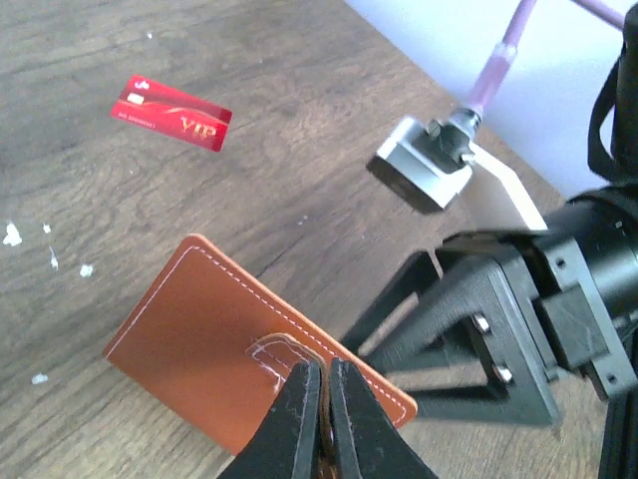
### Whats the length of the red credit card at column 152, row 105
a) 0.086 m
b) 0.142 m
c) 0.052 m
a

